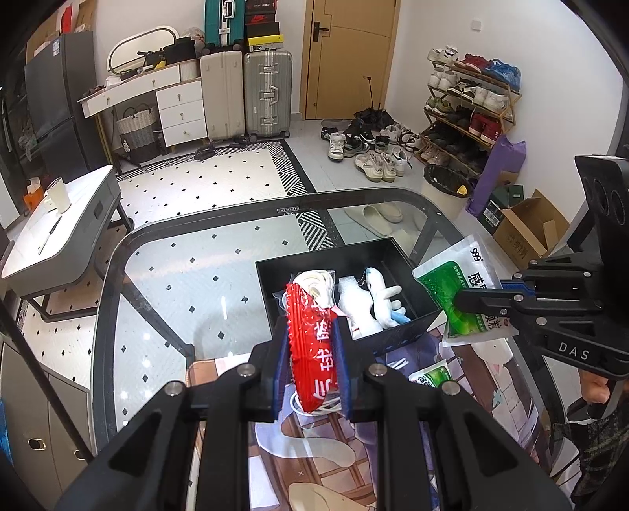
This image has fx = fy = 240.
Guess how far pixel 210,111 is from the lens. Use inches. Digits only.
54.1
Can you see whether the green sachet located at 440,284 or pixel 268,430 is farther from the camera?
pixel 268,430
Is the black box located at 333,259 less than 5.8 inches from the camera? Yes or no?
No.
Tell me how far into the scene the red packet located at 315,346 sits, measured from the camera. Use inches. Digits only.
4.0
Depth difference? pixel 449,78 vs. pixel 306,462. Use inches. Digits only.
34.4
